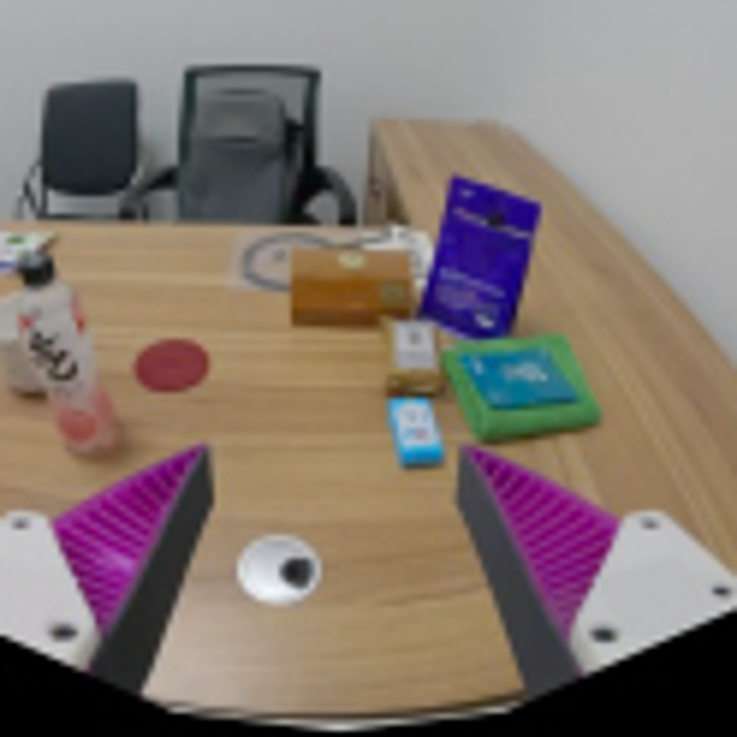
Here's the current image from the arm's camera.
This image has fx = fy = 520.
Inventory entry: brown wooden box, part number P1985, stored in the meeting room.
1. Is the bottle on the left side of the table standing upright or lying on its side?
Standing upright
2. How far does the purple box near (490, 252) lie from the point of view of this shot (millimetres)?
604 mm.
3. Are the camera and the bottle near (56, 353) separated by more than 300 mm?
Yes.
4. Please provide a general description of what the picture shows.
A gripper with two magenta and black fingers is positioned over a wooden table holding a bottle, a brown box and several packaged items, with dark chairs in the background.
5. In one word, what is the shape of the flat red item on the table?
Round
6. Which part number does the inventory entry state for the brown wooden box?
The stated part number is P1985.
